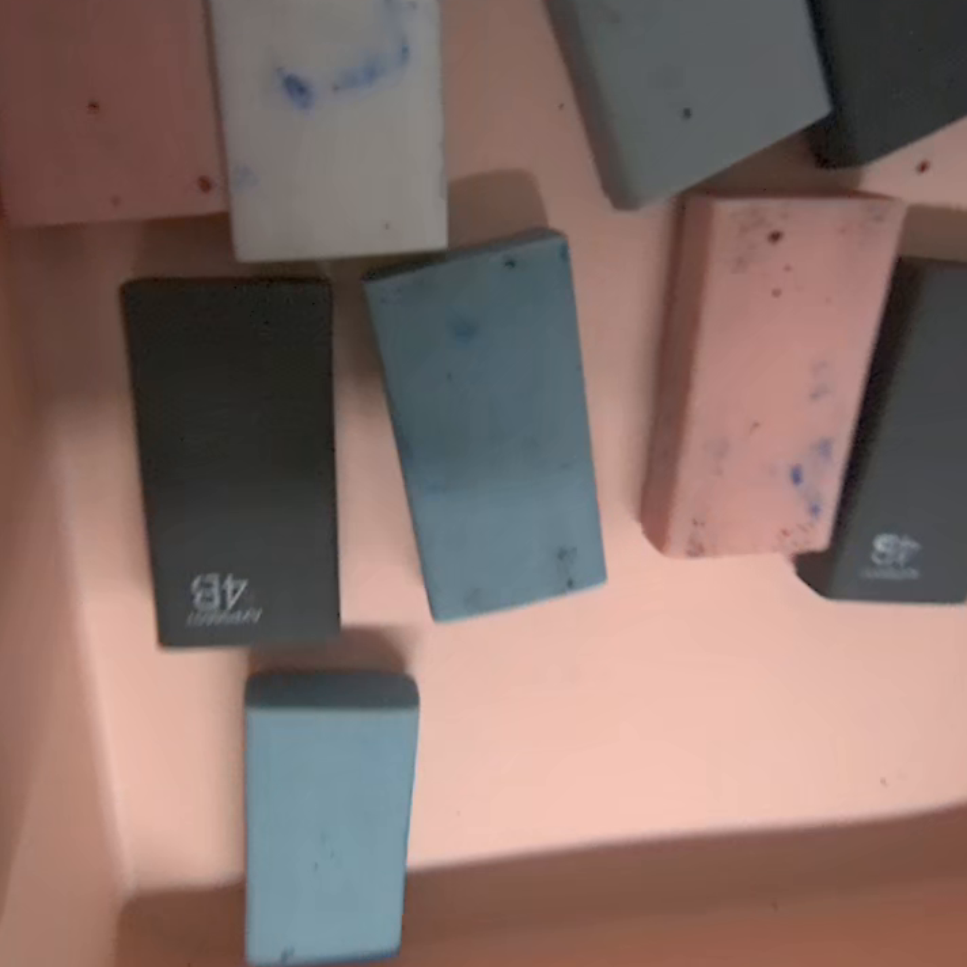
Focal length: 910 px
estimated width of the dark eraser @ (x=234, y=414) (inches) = 1
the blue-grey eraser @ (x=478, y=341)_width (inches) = 1
